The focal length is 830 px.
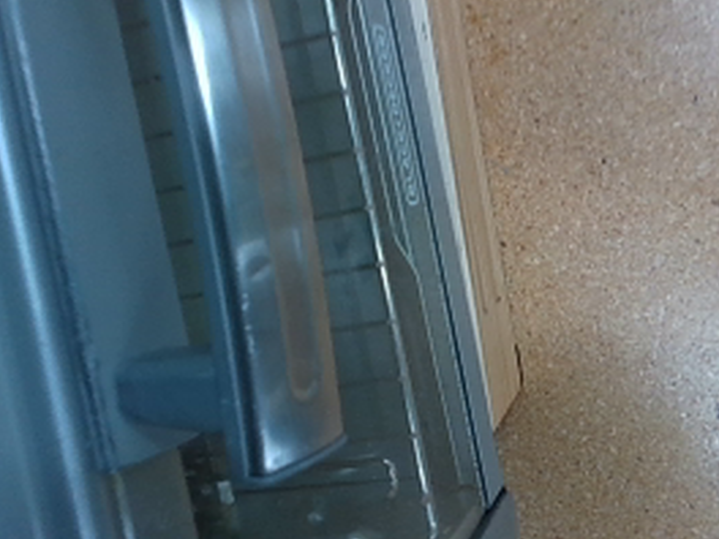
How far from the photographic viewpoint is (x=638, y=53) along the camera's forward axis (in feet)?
1.136

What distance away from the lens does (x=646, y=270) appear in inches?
14.04

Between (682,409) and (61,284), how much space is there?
0.284 meters

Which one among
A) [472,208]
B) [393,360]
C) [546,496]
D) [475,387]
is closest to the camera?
[393,360]

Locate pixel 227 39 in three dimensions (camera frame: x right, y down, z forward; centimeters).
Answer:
(-2.1, -3.7, 13.2)

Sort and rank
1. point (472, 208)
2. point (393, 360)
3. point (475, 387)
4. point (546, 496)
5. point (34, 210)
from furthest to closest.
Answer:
point (546, 496), point (472, 208), point (475, 387), point (393, 360), point (34, 210)

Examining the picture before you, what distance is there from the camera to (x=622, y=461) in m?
0.371

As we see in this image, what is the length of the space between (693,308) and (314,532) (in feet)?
0.610

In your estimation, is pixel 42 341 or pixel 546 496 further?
pixel 546 496

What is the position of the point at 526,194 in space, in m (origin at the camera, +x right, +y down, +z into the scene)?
(0.075, -0.034, 0.370)

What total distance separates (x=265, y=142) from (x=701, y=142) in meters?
0.262

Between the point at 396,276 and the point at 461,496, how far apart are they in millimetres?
80

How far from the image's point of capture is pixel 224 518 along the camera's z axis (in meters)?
0.301

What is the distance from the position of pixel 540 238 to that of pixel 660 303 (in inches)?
2.29

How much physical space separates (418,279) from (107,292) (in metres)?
0.131

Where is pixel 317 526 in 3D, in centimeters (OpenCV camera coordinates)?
(-1.4, 8.5, 28.1)

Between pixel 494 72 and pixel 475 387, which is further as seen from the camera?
pixel 494 72

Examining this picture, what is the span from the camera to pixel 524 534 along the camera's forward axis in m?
0.392

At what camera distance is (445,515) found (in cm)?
27.2

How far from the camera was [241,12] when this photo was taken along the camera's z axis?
5.31 inches

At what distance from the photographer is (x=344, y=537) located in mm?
276

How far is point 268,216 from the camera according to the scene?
13.5cm

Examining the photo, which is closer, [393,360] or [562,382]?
[393,360]
